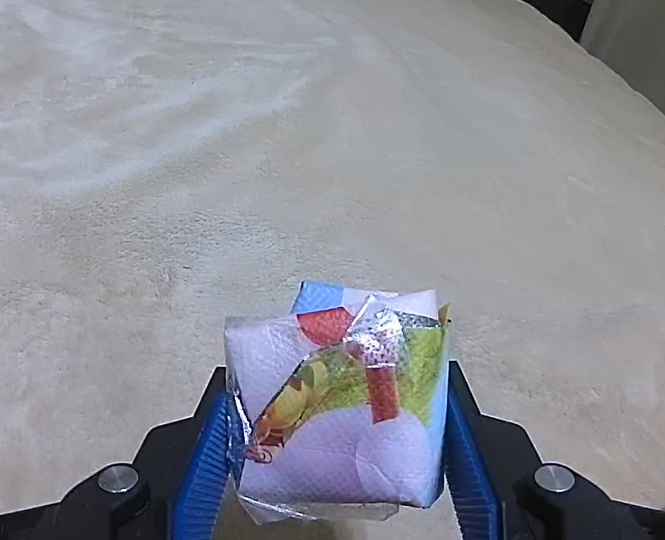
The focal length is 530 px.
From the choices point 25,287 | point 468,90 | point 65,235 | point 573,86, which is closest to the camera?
point 25,287

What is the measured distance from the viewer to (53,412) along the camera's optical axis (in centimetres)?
15.9

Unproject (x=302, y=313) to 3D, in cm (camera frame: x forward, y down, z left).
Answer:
(11.2, 0.9, 0.6)

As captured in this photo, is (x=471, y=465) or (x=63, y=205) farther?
(x=63, y=205)

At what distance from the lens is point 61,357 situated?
17.4 cm

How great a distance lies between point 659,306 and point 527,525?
0.32m

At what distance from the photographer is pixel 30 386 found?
0.16 metres

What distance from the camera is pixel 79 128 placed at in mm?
262

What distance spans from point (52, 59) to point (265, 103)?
0.16 meters

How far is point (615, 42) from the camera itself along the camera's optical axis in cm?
158.2

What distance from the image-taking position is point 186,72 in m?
0.34

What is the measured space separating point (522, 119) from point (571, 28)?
165.8 cm

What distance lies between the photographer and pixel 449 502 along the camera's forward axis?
0.589 feet

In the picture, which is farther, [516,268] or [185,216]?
[516,268]

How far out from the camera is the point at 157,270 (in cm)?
21.6

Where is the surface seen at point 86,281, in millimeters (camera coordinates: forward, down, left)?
(200, 5, 101)

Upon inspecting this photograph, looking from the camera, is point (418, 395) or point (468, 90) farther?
point (468, 90)

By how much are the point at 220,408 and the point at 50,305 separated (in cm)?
12.1

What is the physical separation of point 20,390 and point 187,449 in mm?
109

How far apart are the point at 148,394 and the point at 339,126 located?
223mm

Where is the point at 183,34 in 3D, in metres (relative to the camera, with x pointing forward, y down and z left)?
(0.391, -0.193, 0.124)

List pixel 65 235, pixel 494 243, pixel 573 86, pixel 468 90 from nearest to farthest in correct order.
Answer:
pixel 65 235 → pixel 494 243 → pixel 468 90 → pixel 573 86

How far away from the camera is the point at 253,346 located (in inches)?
4.27
